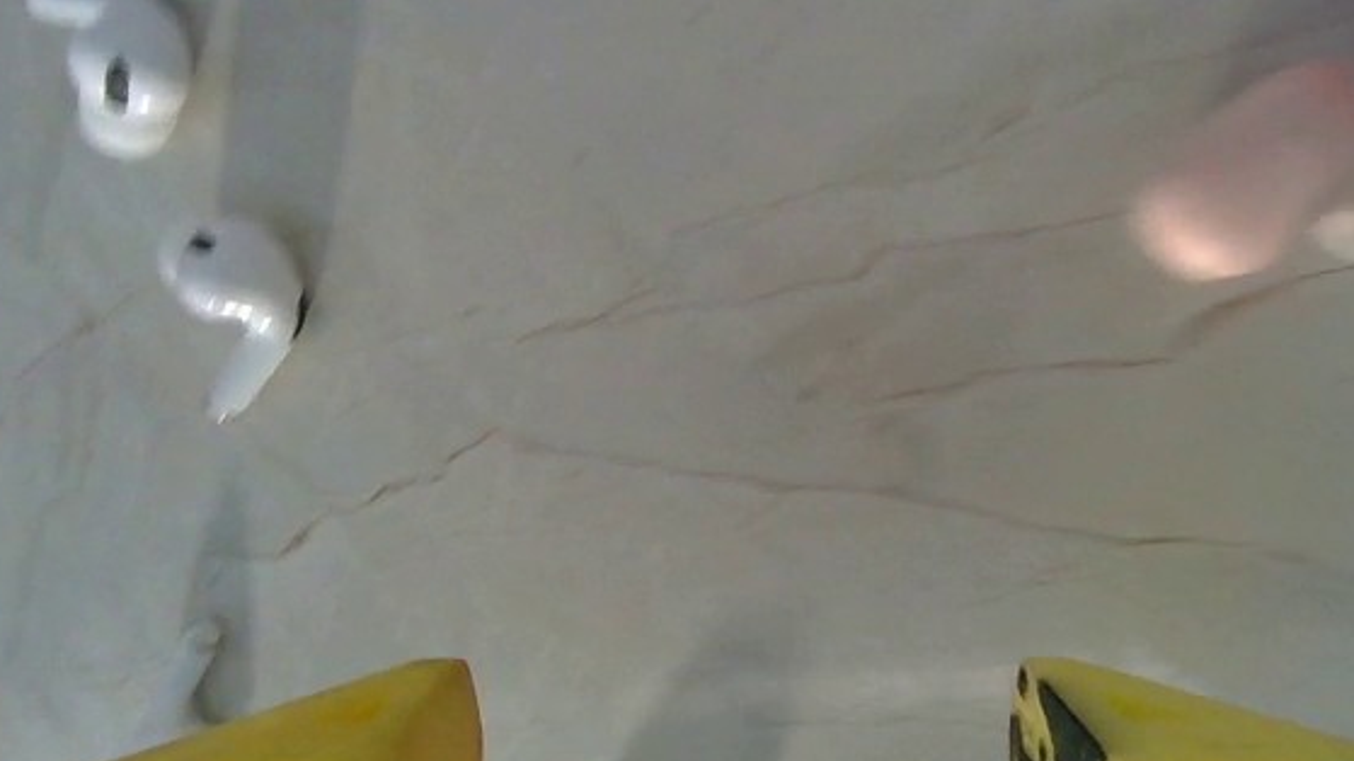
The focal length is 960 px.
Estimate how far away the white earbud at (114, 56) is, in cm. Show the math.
Real size ≈ 1.6 cm
Edge pixels: (71, 76), (181, 27)
Size in the image = √((181 − 71)² + (76 − 27)²) = 120 px
Distance = focal length × real size / size in the image = 960 × 1.6 / 120 = 12.8 cm
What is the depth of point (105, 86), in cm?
13.2
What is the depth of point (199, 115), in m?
0.144
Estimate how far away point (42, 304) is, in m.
0.167
